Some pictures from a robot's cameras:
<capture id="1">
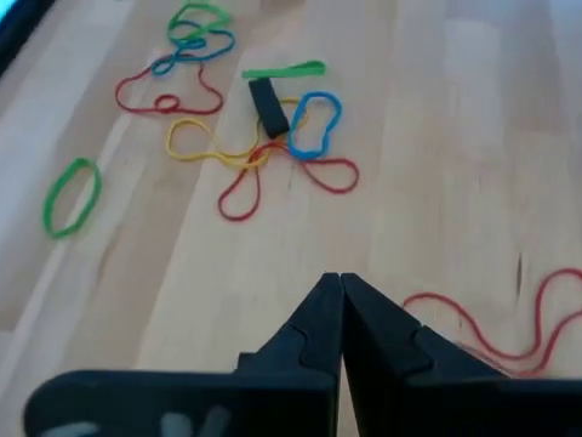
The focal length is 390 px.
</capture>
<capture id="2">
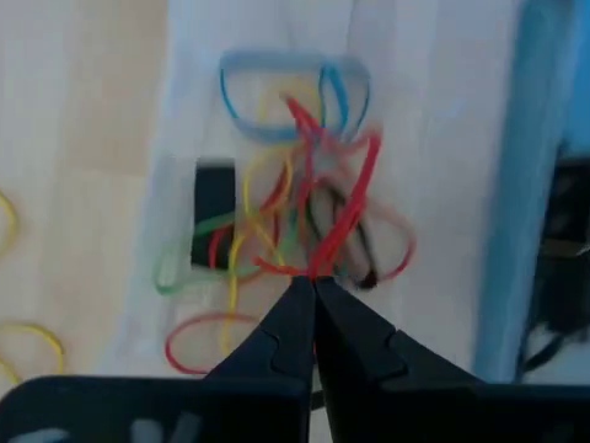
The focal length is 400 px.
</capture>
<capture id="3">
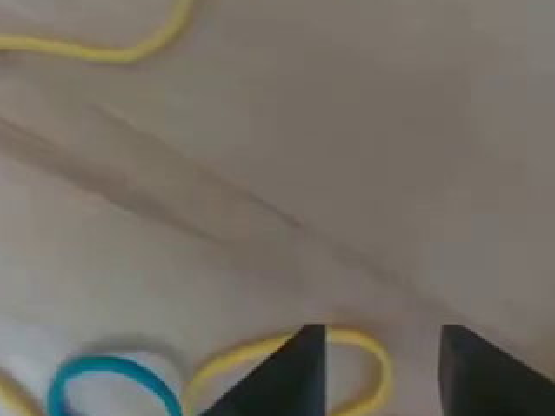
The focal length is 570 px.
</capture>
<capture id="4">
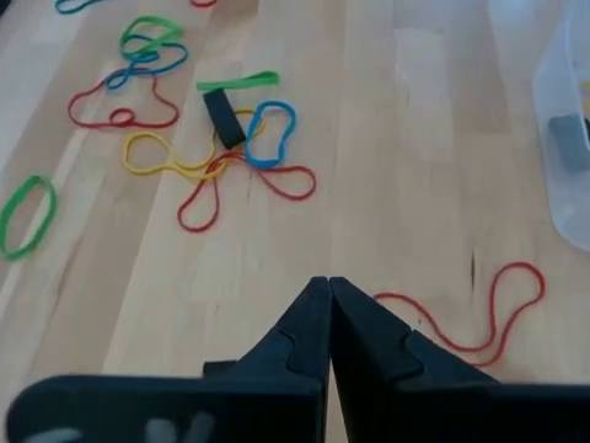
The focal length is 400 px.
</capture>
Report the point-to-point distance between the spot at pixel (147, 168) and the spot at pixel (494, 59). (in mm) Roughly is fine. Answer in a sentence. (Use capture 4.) Measured in 3D, the distance from the spot at pixel (147, 168) to the spot at pixel (494, 59) is 326 mm.
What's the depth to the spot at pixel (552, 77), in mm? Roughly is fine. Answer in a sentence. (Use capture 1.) The camera is separated from the spot at pixel (552, 77) by 330 mm.
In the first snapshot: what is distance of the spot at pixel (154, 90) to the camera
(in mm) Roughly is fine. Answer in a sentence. The spot at pixel (154, 90) has a depth from the camera of 361 mm.
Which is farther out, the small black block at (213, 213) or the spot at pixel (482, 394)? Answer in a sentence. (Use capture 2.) When the small black block at (213, 213) and the spot at pixel (482, 394) are compared by camera distance, the farther is the small black block at (213, 213).
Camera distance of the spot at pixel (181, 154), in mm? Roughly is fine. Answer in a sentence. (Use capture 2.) The distance between the lens and the spot at pixel (181, 154) is 200 mm.
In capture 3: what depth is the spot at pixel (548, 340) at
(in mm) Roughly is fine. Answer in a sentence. From the look of it, the spot at pixel (548, 340) is 127 mm from the camera.
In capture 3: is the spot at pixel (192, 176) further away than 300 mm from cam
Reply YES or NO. NO
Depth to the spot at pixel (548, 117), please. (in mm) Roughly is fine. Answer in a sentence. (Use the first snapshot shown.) The spot at pixel (548, 117) is at a depth of 310 mm.
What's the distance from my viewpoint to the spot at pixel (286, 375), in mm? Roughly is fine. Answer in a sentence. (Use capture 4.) The distance between the lens and the spot at pixel (286, 375) is 57 mm.
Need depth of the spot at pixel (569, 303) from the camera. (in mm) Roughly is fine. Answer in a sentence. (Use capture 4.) Seen from the camera, the spot at pixel (569, 303) lies at a depth of 262 mm.
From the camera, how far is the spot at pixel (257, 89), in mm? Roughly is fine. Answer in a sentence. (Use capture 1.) The range from the camera to the spot at pixel (257, 89) is 326 mm.
